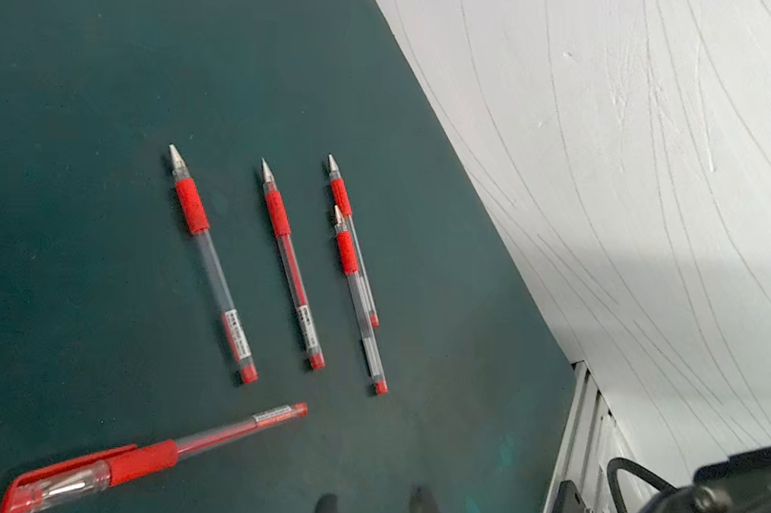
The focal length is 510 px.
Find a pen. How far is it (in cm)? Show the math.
Location: (271, 190)
Edges: (263, 161), (318, 369)
Apparent span = √((318 − 263)² + (369 − 161)²) = 215 px
Actual span ≈ 13.5 cm
Depth = focal length × actual span ÷ apparent span = 510 × 13.5 ÷ 215 = 32.0 cm
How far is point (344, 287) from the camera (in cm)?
37.1
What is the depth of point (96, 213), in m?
0.25
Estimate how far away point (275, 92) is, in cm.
40.0
